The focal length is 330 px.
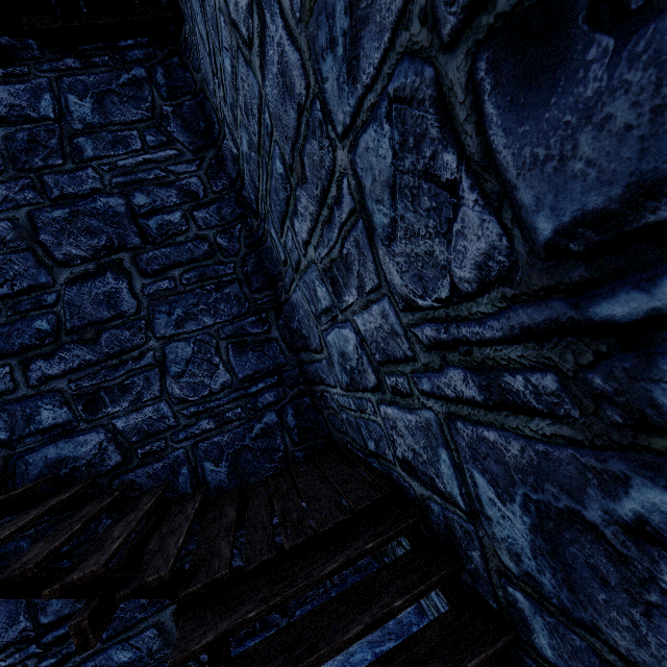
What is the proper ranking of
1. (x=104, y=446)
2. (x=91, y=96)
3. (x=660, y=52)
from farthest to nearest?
(x=91, y=96)
(x=104, y=446)
(x=660, y=52)

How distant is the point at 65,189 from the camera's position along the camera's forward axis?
4207 mm

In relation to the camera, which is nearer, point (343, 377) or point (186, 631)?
point (186, 631)

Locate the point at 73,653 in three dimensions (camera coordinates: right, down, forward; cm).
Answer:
(-283, 349, 363)

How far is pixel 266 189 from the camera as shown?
3.35 meters

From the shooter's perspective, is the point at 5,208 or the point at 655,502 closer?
the point at 655,502

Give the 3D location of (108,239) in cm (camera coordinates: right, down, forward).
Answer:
(-286, -120, 425)

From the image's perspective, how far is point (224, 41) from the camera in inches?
113

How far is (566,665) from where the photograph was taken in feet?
4.57

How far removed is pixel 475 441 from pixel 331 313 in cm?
159

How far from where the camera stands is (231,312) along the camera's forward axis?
4.49m

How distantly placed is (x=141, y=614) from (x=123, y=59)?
23.1 feet

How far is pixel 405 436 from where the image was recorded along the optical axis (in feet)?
7.13

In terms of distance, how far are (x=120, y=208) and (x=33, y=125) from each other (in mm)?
1445

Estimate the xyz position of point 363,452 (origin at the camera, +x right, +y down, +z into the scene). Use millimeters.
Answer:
(310, 1246, 3482)

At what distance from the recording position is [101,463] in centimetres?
392

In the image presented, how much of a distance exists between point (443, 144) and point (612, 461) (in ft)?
3.29

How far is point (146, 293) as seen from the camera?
4.27 metres

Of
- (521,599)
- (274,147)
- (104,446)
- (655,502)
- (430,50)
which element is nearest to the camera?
(655,502)

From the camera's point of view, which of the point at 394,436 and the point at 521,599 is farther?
the point at 394,436

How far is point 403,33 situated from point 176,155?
456cm

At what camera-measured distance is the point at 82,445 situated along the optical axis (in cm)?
390

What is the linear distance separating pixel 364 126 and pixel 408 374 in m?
1.20
